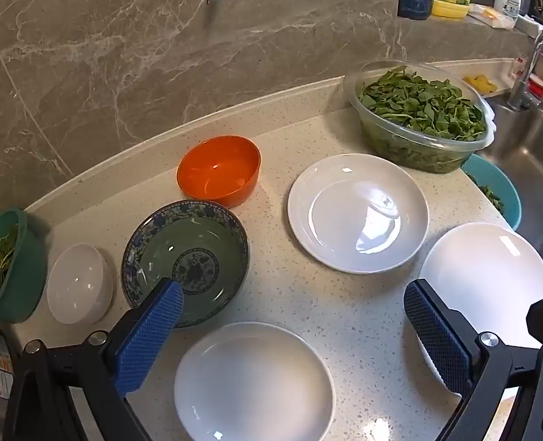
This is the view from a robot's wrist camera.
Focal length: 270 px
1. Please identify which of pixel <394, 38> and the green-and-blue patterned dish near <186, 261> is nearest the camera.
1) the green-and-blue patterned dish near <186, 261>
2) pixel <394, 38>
1) the green-and-blue patterned dish near <186, 261>
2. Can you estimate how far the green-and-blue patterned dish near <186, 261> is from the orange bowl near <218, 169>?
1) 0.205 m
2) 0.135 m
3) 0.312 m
2) 0.135 m
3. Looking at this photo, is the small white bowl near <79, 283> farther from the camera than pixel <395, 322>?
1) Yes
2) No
1) Yes
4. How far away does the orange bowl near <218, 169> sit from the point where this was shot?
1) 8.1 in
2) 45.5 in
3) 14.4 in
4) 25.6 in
3) 14.4 in
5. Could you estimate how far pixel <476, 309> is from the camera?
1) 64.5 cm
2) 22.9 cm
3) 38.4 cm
2) 22.9 cm
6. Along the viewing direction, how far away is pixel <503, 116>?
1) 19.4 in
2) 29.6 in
1) 19.4 in
